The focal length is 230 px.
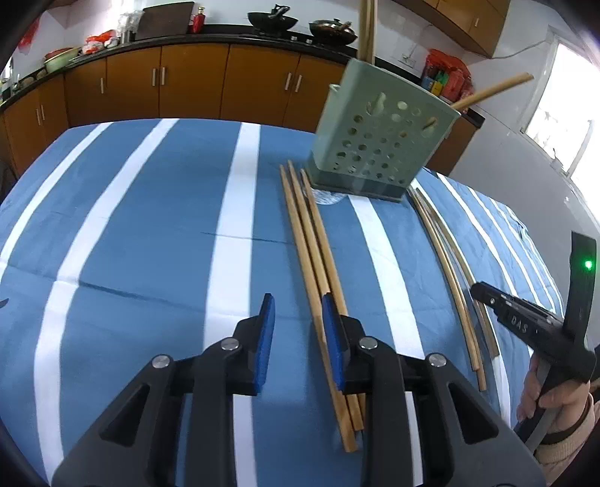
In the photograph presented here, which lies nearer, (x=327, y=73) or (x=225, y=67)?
(x=225, y=67)

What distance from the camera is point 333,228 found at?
0.687 feet

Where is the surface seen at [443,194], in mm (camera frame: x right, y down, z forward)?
(258, -89, 350)

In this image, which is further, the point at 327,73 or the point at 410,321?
the point at 327,73

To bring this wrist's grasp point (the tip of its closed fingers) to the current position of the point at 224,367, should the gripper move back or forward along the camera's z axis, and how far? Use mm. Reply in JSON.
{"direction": "back", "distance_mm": 65}

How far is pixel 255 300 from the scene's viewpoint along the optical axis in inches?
5.77

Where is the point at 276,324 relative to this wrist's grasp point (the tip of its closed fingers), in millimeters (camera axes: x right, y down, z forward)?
(-15, 16, 9)

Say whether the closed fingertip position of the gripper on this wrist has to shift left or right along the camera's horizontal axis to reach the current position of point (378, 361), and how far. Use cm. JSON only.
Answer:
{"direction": "right", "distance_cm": 2.7}

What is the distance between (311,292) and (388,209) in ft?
0.52

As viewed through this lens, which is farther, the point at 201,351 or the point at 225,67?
the point at 225,67

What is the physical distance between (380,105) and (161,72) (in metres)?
1.30

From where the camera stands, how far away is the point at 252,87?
1022 millimetres

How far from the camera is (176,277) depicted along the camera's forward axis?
0.14 m

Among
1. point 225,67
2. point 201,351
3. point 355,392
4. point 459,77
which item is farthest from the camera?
point 459,77

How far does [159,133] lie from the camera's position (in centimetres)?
24.6

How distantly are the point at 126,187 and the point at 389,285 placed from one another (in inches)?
10.35

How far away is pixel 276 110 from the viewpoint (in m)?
1.16

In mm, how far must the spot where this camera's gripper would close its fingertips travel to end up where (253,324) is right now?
42

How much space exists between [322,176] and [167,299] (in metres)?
0.19

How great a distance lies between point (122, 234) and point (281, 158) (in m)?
0.20

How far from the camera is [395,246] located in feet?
0.71

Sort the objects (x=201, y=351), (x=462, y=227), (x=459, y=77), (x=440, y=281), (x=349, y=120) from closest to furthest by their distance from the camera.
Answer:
(x=201, y=351), (x=349, y=120), (x=440, y=281), (x=462, y=227), (x=459, y=77)

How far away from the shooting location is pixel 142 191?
17.8 centimetres

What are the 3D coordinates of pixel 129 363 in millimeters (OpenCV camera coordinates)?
(-100, 70, 94)

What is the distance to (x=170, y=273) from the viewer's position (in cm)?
13.9

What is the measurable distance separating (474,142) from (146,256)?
2.20m

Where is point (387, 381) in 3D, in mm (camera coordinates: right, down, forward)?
(27, 42, 57)
